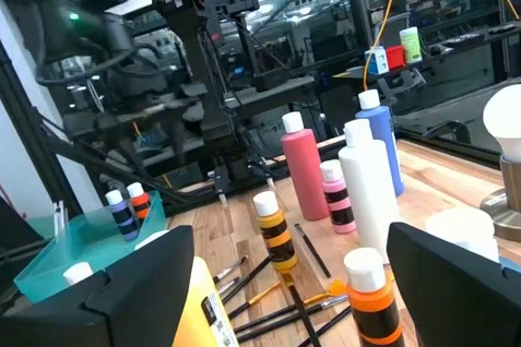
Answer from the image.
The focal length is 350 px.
To make the centring error on the orange-and-black striped bottle at column 369, row 288 worse, should the camera be rotated left or right?

Left

To drag the orange-and-black striped bottle at column 369, row 288 toward the centre of the photo, which way should it be pulled, right or left?

Left

